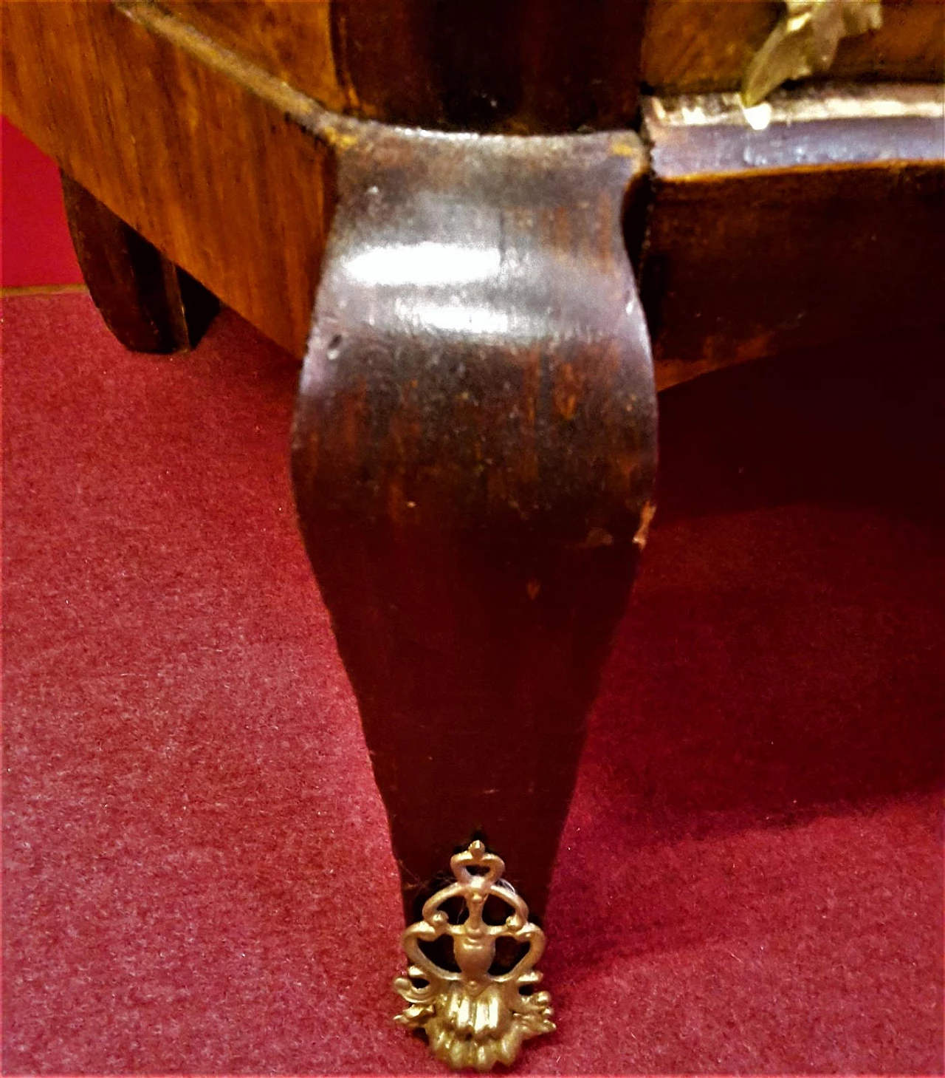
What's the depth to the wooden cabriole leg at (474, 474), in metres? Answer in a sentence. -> The range from the camera to the wooden cabriole leg at (474, 474) is 0.354 m.
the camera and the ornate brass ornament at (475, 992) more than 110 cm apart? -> No.
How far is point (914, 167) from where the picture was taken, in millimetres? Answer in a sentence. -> From where the picture was taken, point (914, 167) is about 374 mm away.
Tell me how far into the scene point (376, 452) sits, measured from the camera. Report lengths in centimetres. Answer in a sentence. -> From where the picture was taken, point (376, 452) is about 35.6 cm away.
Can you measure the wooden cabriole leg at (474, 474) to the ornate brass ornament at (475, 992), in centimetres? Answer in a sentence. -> As the crow flies, the wooden cabriole leg at (474, 474) to the ornate brass ornament at (475, 992) is 20.9 cm.
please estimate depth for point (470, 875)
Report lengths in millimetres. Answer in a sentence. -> Looking through the camera, point (470, 875) is about 467 mm away.
